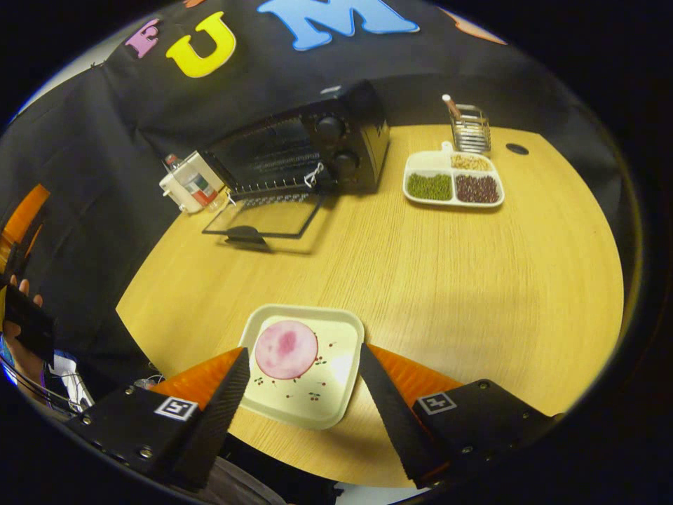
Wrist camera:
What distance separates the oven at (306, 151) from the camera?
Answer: 16.7 inches
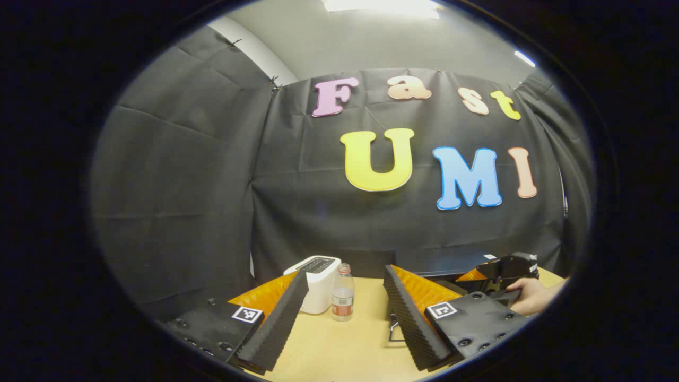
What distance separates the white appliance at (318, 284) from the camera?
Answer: 16.3 inches
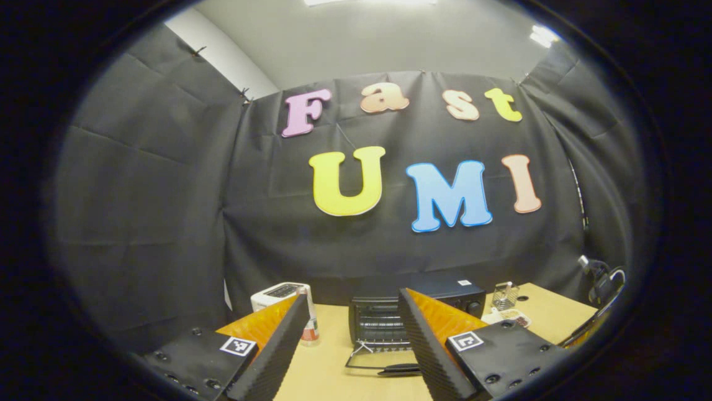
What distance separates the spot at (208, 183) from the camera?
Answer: 31.6 inches
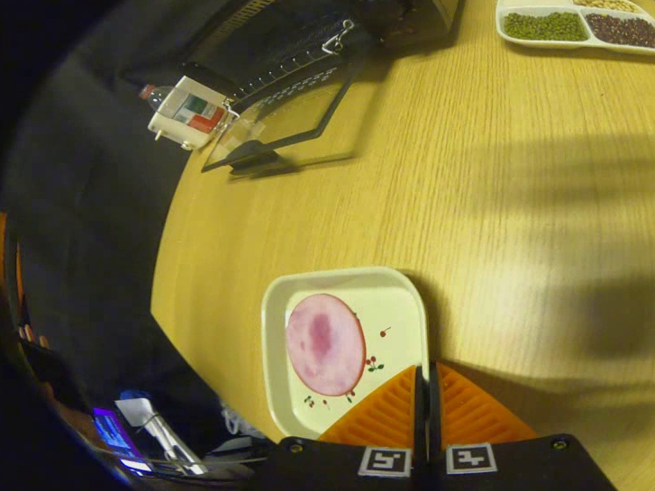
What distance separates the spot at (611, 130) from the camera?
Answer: 3.4 inches
